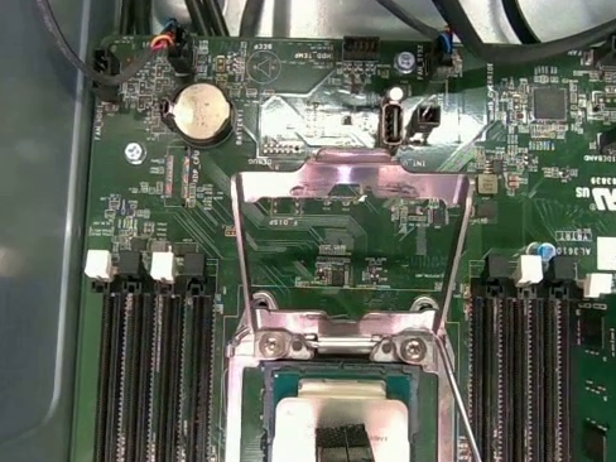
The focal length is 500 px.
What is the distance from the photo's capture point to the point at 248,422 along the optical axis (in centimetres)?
16.5

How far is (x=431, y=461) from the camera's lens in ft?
0.533

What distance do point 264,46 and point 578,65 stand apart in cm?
11.3

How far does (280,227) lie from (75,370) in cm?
8.5

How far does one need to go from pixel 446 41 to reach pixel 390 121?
30 mm

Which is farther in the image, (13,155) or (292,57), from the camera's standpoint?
(292,57)

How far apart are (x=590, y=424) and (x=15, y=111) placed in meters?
0.192

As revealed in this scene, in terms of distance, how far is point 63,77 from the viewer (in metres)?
0.164

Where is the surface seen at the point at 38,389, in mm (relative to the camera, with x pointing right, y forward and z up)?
(-82, 152, -49)

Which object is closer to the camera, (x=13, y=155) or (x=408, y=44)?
(x=13, y=155)

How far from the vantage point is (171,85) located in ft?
0.592

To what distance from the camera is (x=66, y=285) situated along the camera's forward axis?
0.166m

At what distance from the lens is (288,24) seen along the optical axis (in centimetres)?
19.8

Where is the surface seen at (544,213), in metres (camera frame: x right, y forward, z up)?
(0.082, 0.173, 0.006)

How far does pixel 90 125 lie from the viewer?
0.587ft

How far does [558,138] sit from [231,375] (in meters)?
0.140

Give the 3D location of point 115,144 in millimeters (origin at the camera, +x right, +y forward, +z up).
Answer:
(-68, 178, 31)

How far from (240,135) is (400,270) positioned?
0.240 feet

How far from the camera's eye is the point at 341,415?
0.520 feet

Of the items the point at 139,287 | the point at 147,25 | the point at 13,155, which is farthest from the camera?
the point at 147,25

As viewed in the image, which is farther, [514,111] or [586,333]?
[514,111]

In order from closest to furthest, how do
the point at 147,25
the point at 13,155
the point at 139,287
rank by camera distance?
the point at 13,155
the point at 139,287
the point at 147,25

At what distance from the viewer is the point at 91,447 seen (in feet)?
0.541
